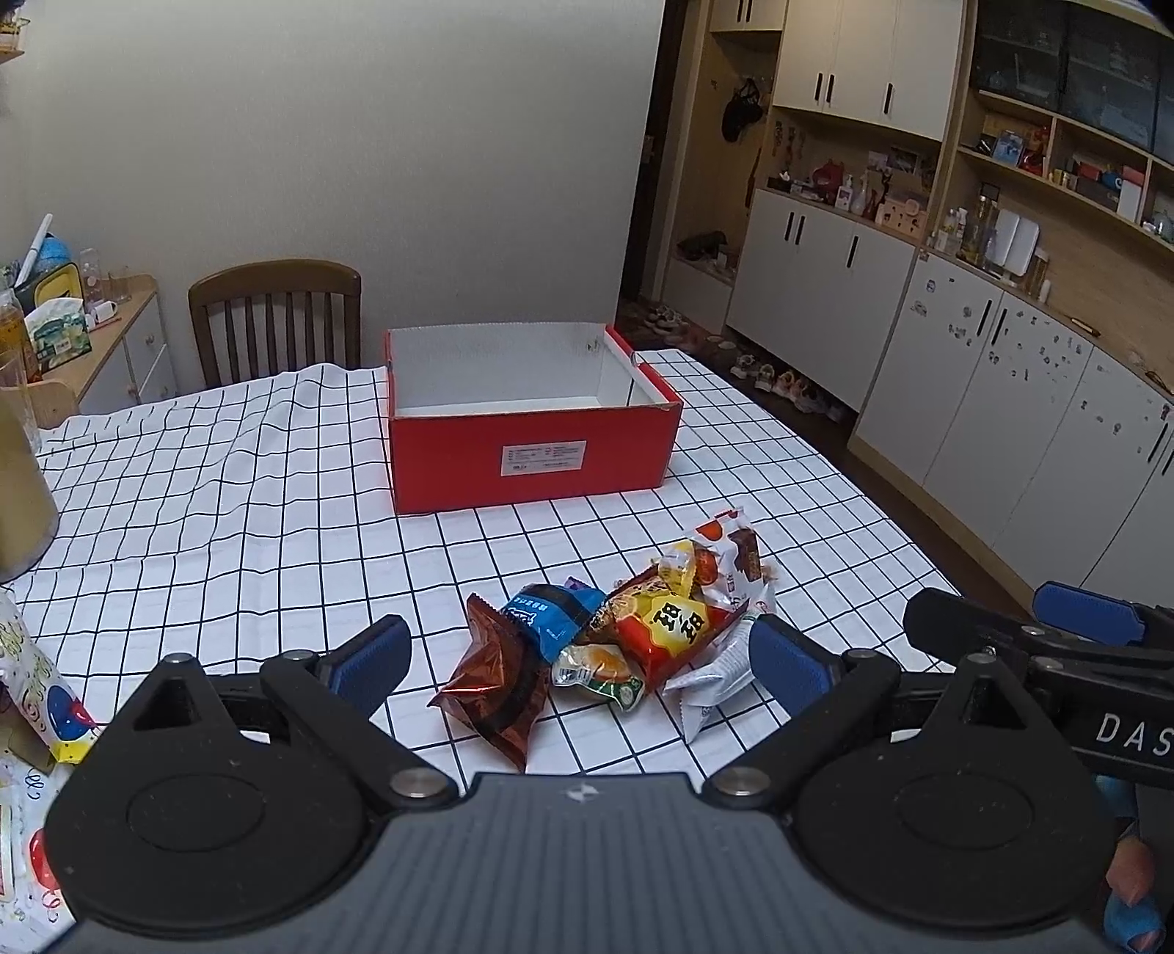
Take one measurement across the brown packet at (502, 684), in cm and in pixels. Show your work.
Actual span: about 6.0 cm
Opposite edges: (456, 668), (547, 700)
Span in the image = sqrt((547 - 456)^2 + (700 - 668)^2) = 96 px
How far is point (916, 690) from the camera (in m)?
0.084
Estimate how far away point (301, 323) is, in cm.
115.6
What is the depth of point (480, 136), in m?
1.102
